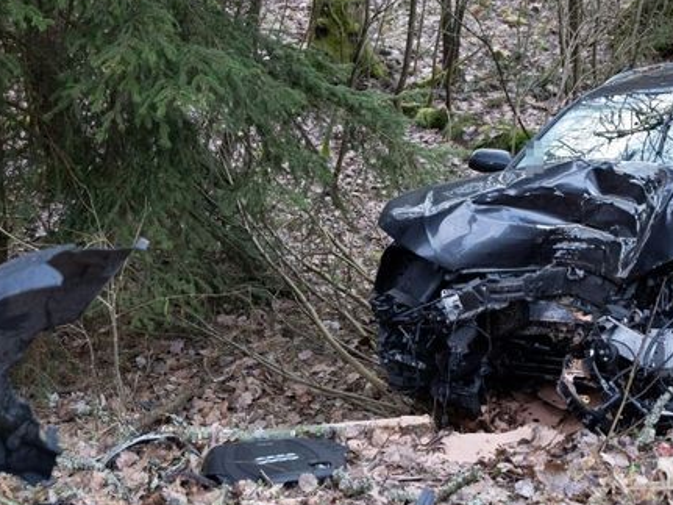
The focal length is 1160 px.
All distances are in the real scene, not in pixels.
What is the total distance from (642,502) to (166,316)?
3506mm

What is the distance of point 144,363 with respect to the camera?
25.1 feet

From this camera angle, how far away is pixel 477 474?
4581mm

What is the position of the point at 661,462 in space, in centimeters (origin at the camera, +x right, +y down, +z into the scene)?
(123, 79, 447)

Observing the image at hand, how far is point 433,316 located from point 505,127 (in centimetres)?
683

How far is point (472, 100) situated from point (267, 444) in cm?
850

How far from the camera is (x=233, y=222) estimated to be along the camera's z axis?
744 cm

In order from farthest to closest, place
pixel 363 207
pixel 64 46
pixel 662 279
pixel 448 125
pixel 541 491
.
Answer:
pixel 448 125, pixel 363 207, pixel 64 46, pixel 662 279, pixel 541 491

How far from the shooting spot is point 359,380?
22.8 ft

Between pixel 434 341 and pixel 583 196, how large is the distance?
96 cm

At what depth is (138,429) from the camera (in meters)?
6.34

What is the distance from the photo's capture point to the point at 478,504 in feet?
13.5

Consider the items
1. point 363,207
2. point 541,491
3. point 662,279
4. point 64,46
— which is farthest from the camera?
point 363,207

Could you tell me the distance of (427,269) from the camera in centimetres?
566

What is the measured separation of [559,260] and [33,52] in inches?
140

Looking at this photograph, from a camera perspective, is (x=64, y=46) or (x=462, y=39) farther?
(x=462, y=39)

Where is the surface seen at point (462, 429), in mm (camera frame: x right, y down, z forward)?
(600, 832, 5578)

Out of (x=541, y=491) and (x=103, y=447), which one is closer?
(x=541, y=491)

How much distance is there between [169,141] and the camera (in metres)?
6.80

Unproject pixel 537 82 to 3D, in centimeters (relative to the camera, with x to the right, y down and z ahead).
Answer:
(209, -177, 1198)

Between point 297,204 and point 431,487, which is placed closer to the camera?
point 431,487

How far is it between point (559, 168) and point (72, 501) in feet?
9.51

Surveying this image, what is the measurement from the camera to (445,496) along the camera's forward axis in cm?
431
